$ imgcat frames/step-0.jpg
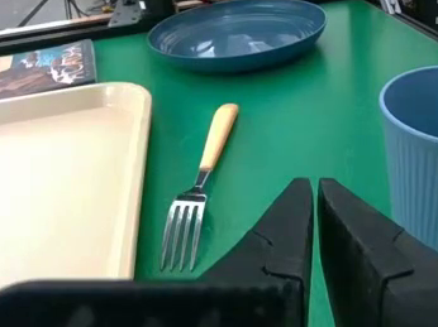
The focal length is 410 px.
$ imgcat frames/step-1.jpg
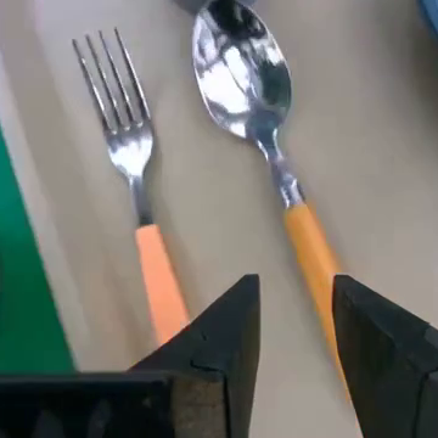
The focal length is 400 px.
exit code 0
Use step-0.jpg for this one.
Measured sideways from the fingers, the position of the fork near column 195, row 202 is 8.1 centimeters left.
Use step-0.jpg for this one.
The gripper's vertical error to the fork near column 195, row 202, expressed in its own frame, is 13.0 centimeters down.
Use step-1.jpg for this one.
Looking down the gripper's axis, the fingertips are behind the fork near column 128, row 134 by 10.0 centimeters.
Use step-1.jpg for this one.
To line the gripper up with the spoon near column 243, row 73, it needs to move 2.0 centimeters left.
